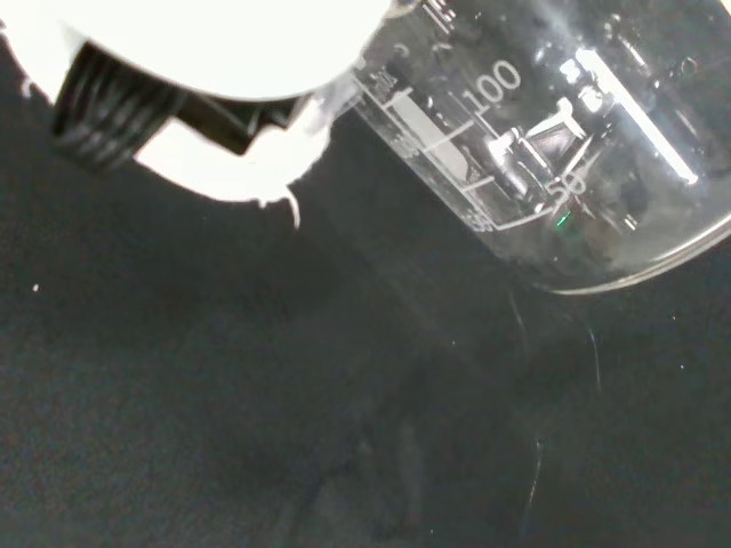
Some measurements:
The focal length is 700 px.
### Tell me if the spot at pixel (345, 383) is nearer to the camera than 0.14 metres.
nope

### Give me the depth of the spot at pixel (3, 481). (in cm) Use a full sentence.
The depth of the spot at pixel (3, 481) is 23.2 centimetres.

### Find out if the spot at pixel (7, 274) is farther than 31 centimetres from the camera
nope

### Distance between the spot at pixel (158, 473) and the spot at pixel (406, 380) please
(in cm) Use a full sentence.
The vector from the spot at pixel (158, 473) to the spot at pixel (406, 380) has a length of 9.6 centimetres.

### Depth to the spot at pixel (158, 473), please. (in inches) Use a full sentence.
The spot at pixel (158, 473) sits 9.7 inches from the camera.

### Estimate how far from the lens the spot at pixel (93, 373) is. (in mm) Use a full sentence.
Seen from the camera, the spot at pixel (93, 373) lies at a depth of 239 millimetres.

